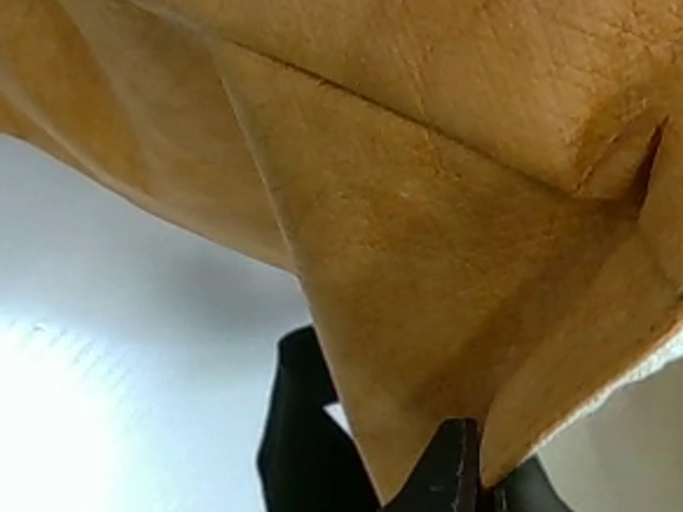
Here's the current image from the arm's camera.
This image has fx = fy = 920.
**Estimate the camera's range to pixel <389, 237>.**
around 142 millimetres

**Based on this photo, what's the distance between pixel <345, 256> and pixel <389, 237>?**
around 8 millimetres

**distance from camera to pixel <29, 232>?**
around 309 millimetres

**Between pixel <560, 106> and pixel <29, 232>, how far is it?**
around 226 millimetres

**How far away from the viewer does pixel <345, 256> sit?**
around 145 millimetres

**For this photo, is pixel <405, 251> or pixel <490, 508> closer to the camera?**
pixel <490, 508>

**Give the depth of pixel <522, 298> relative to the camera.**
around 134 millimetres

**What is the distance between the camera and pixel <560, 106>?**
around 124 millimetres

